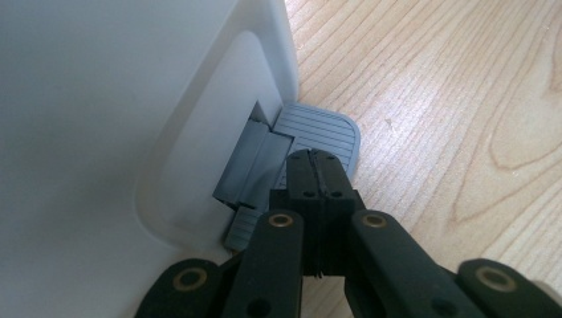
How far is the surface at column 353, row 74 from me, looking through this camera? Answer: Roughly 5.6 inches.
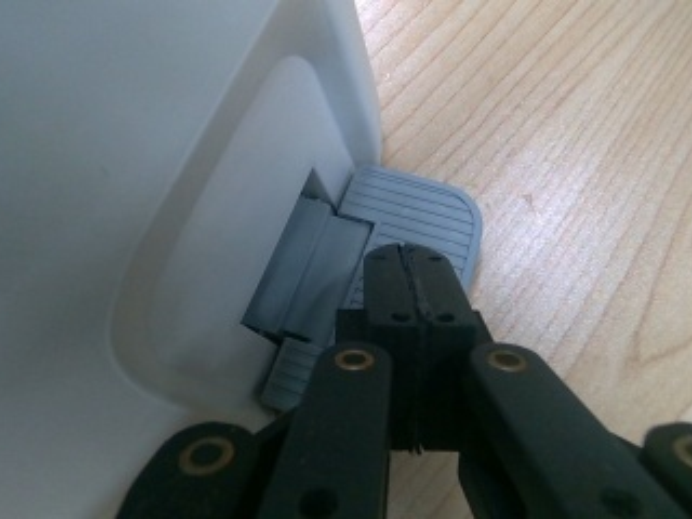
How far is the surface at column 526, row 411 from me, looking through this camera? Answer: Roughly 2.3 inches.
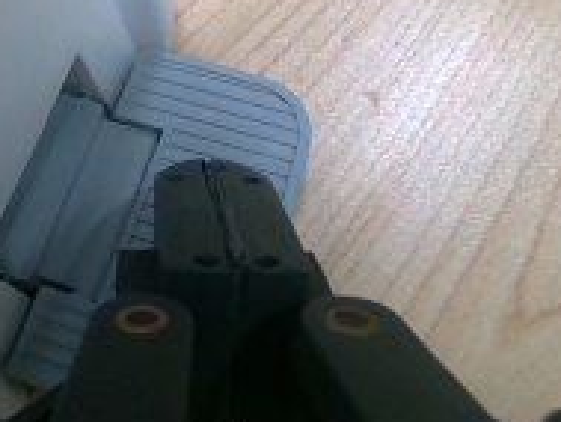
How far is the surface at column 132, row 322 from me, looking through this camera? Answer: Roughly 2.7 inches.
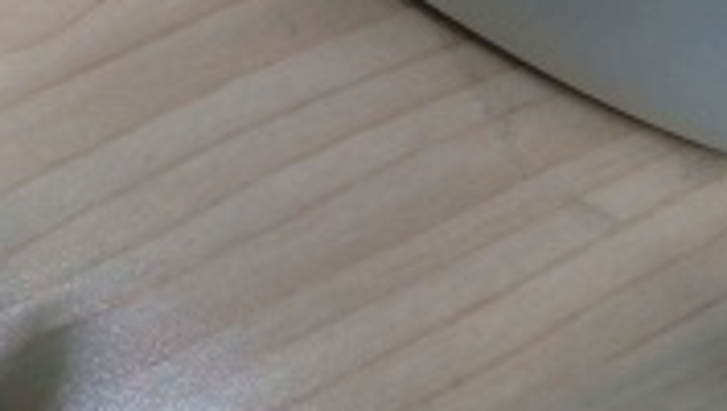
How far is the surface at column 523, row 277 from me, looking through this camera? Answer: Roughly 4.3 inches.
